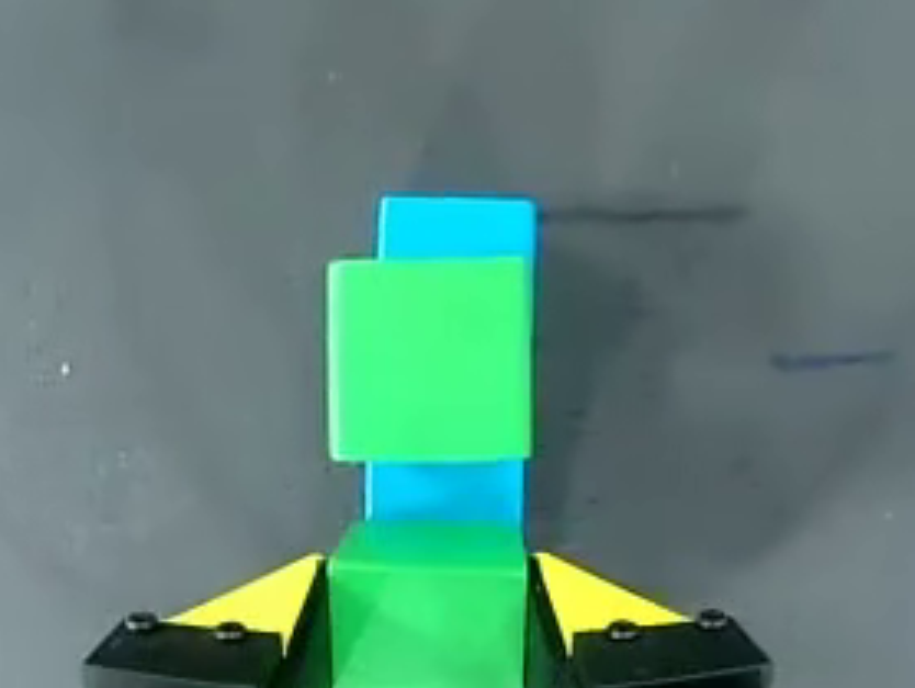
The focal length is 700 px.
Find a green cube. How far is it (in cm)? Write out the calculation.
Location: (426, 334)
Edges: (431, 261), (431, 462)
Size in the image = 462 - 261 = 201 px
True size ~ 2.9 cm
Depth = focal length * true size / size in the image = 700 * 2.9 / 201 = 10.1 cm
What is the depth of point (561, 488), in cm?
15.5
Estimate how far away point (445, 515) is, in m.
0.126
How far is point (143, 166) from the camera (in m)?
0.166
